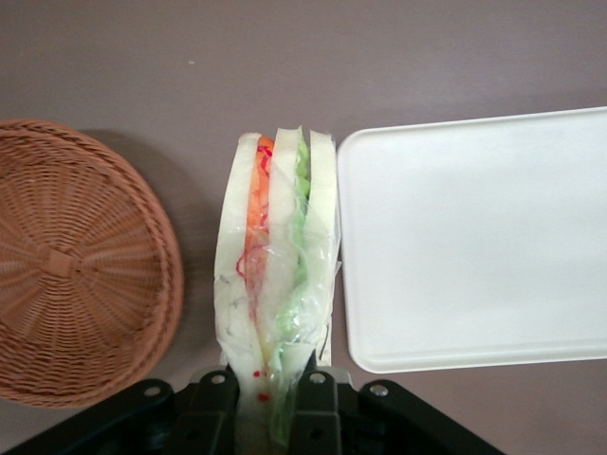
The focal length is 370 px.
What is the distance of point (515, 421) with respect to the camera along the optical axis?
1.395 ft

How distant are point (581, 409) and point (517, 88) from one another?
36.6 centimetres

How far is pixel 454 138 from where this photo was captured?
374 millimetres

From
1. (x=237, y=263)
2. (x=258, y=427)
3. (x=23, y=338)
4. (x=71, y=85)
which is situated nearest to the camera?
(x=258, y=427)

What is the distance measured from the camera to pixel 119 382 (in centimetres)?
37.5

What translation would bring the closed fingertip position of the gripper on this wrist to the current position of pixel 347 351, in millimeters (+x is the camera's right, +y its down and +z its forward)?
(59, 83, 254)

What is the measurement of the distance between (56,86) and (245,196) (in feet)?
1.171

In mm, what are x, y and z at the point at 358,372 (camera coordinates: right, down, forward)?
(61, 160, 422)

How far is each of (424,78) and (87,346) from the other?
1.536 ft

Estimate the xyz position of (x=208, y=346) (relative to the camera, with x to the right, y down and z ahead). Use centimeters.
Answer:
(-11.2, 13.1, 42.2)

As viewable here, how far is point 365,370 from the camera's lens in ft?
1.365

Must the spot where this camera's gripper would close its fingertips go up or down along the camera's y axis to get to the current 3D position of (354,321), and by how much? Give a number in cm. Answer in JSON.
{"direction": "down", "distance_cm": 4.7}

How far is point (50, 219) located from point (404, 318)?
1.298 feet

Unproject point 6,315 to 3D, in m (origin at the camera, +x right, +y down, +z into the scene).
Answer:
(-0.338, 0.093, 0.413)

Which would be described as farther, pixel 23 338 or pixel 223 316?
pixel 23 338

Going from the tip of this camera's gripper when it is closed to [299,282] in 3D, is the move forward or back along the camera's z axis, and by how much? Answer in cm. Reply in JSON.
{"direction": "back", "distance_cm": 2.9}

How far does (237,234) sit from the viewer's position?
14.1 cm

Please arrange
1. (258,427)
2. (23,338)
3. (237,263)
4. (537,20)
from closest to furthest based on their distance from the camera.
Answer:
(258,427)
(237,263)
(537,20)
(23,338)

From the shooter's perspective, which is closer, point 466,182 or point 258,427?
point 258,427

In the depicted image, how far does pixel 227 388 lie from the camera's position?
0.367ft

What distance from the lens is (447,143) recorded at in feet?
1.230

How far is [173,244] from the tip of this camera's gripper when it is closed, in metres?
0.218

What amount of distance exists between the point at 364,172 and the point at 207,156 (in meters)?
0.166

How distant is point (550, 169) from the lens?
14.80 inches

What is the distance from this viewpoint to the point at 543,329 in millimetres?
405

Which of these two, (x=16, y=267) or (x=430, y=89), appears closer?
(x=430, y=89)

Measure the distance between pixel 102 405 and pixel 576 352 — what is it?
18.86 inches
